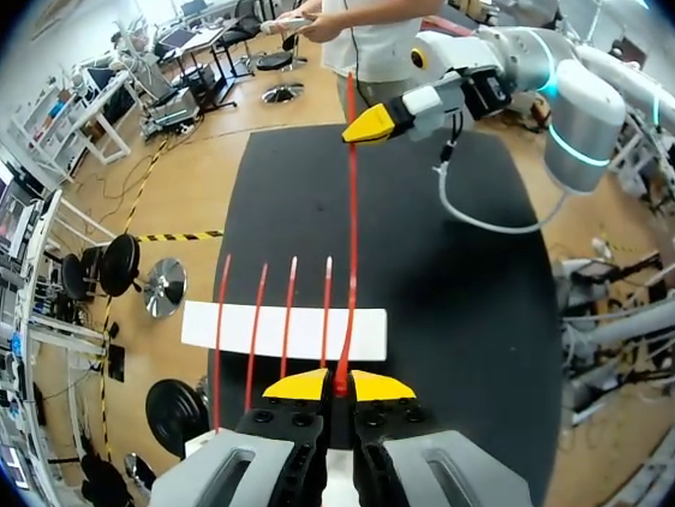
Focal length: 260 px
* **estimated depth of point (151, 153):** 182 centimeters
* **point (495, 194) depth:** 48 centimeters
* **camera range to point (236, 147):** 167 centimeters
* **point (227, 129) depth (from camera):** 179 centimeters
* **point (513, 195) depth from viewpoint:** 47 centimeters
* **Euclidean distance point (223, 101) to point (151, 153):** 86 centimeters
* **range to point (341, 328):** 29 centimeters
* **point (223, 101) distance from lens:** 199 centimeters
